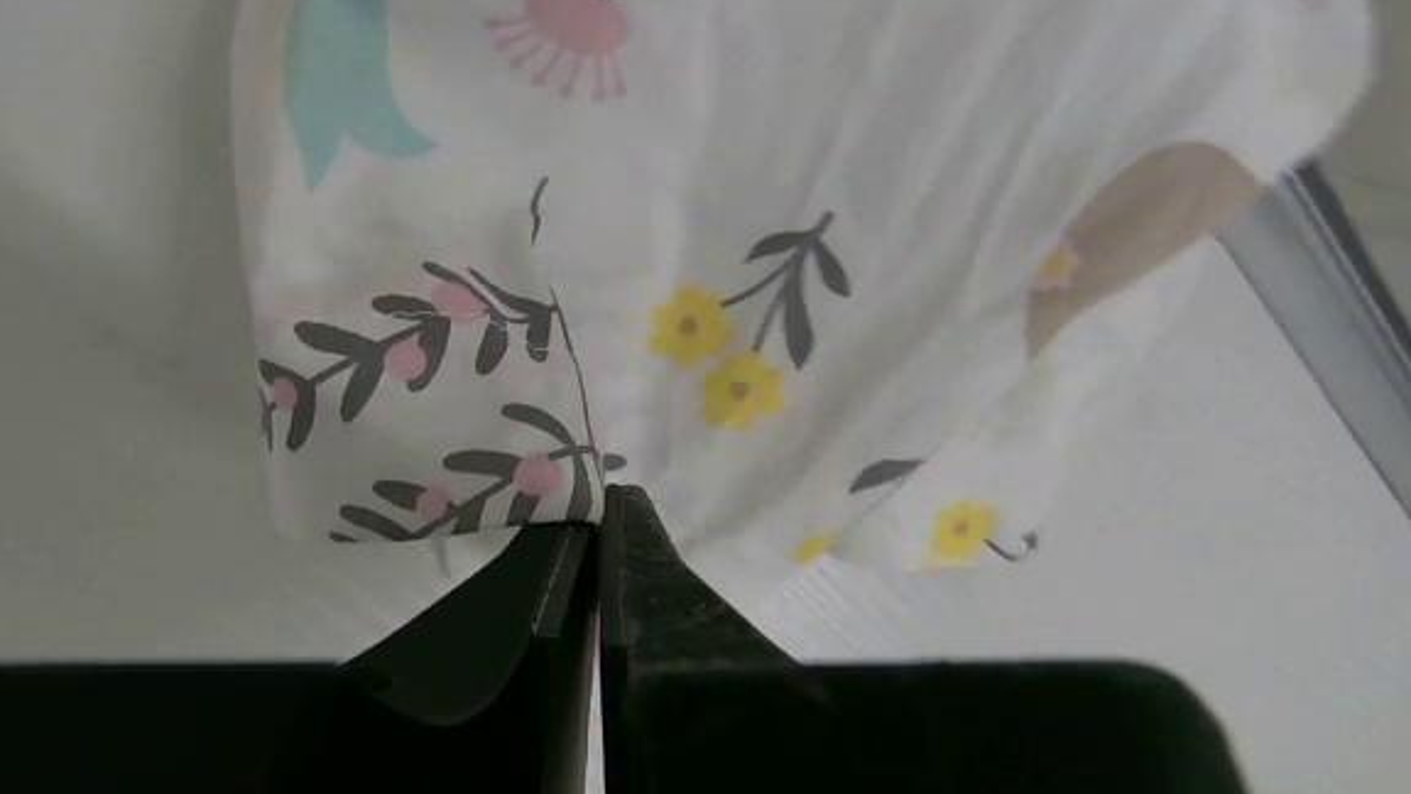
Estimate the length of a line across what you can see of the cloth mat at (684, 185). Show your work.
True size ≈ 16.0 cm
Endpoints: (238, 185), (1267, 185)
Size in pixels = 1267 − 238 = 1029 px
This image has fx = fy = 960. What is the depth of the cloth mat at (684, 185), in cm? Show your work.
Depth = focal length × true size / size in pixels = 960 × 16.0 / 1029 = 14.9 cm
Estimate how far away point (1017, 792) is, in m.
0.03
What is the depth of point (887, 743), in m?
0.03
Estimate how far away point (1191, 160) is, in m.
0.15
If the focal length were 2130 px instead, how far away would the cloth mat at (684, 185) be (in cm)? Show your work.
Depth = focal length × true size / size in pixels = 2130 × 16.0 / 1029 = 33.1 cm
